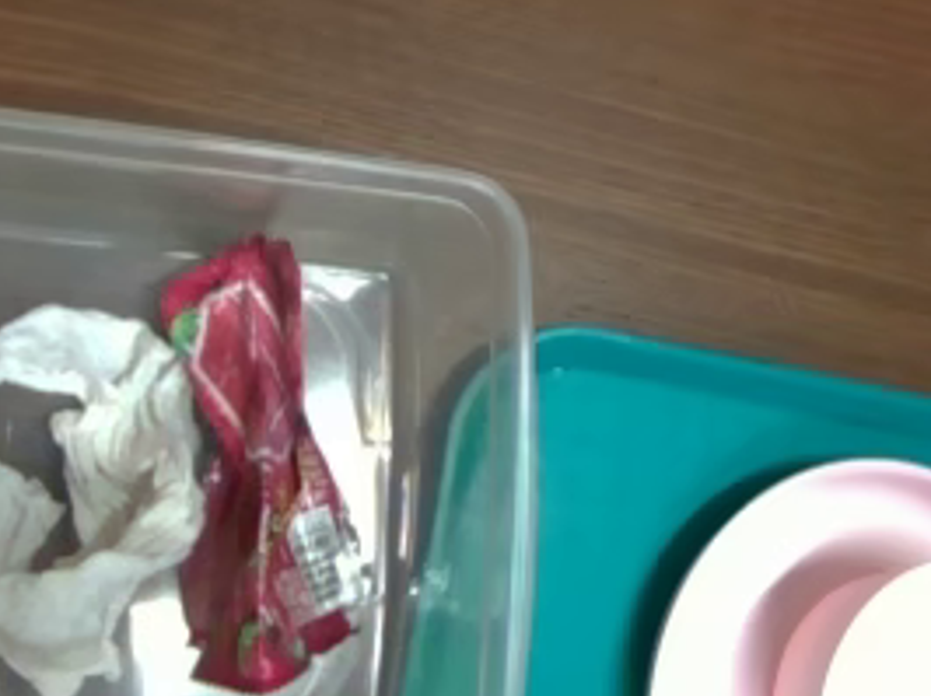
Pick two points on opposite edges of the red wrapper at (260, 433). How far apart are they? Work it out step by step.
Physical size ≈ 13.3 cm
Endpoints: (246, 244), (279, 687)
Size in the image = √((279 − 246)² + (687 − 244)²) = 444 px
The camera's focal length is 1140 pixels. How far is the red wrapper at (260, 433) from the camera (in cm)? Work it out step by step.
Distance from the camera = focal length × physical size ÷ size in the image = 1140 × 13.3 ÷ 444 = 34.1 cm
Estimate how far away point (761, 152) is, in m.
0.46
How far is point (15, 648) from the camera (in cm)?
32.2
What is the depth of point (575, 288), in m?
0.43
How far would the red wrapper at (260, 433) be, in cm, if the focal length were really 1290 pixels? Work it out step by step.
Distance from the camera = focal length × physical size ÷ size in the image = 1290 × 13.3 ÷ 444 = 38.6 cm
